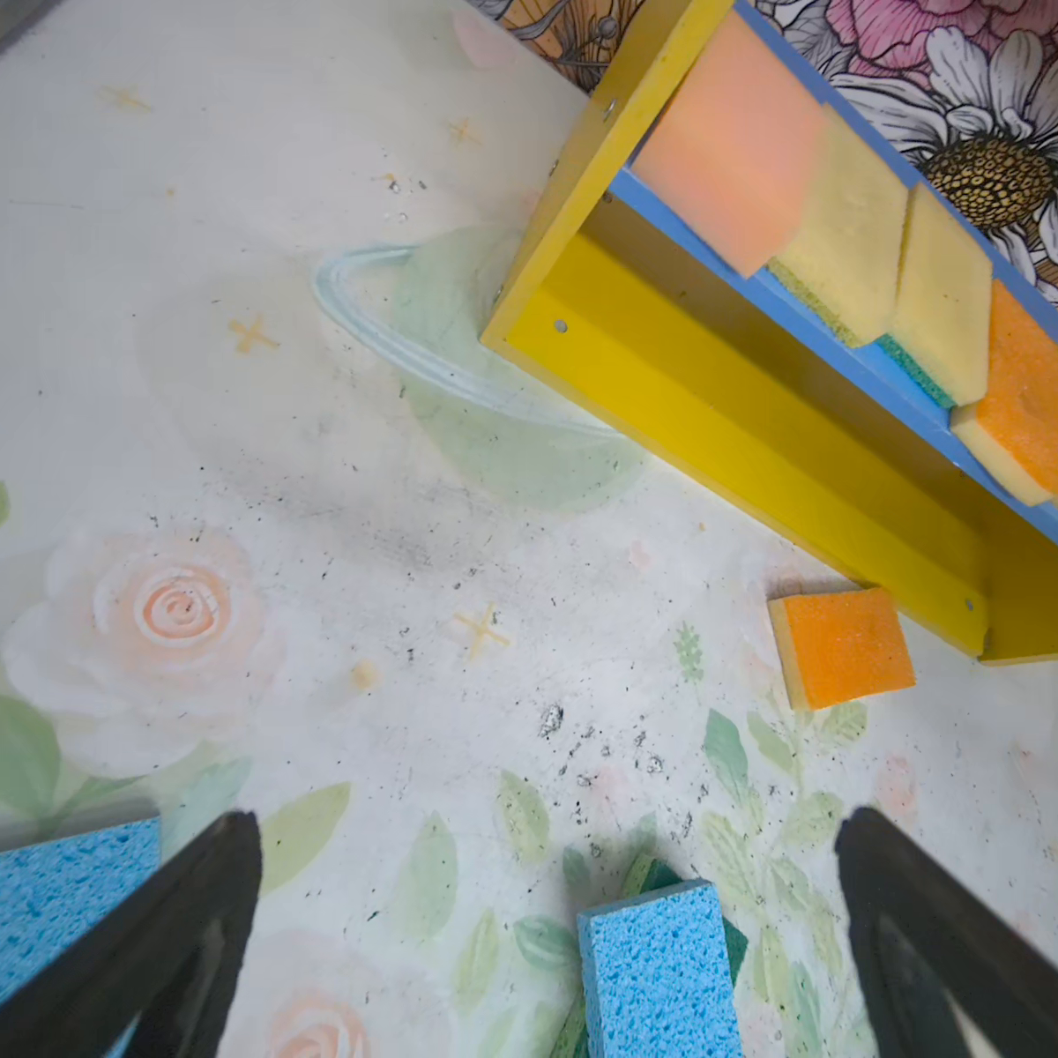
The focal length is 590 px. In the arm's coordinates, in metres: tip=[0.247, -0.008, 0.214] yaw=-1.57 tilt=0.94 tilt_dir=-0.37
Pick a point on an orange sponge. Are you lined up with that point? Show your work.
Orange sponge: at (835, 633)
Where the gripper would land, going straight down: (339, 800)
Gap right in the picture ≈ 0.319 m
Gap up in the picture ≈ 0.094 m
Picture right, in the arm's axes = (cos(yaw), sin(yaw)) = (cos(-1.57), sin(-1.57)) = (0.001, -1.000)
Picture up, in the arm's axes = (-sin(yaw), cos(yaw)) = (1.000, 0.001)
Move = gap right · picture right + gap up · picture up = 0.319 · (0.001, -1.000) + 0.094 · (1.000, 0.001) = (0.094, -0.319) m
Goal = tip + move = (0.247, -0.008) + (0.094, -0.319) = (0.341, -0.327) m
Distance to move = √(0.094² + (-0.319)²) = 0.333 m
Lined up (within 0.02 m)? 0.333 ≥ 0.02, so no
